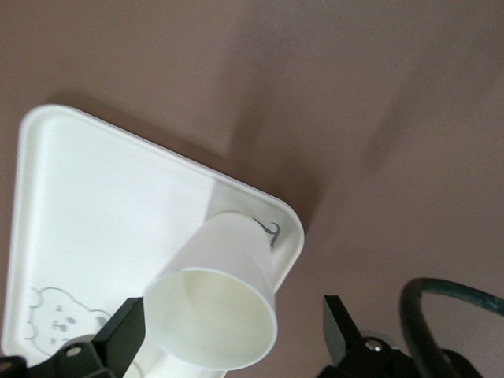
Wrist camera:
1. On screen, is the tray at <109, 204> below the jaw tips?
No.
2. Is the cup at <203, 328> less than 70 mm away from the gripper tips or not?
Yes.
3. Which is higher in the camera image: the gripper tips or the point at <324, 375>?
The gripper tips.
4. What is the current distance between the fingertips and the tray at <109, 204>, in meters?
0.140
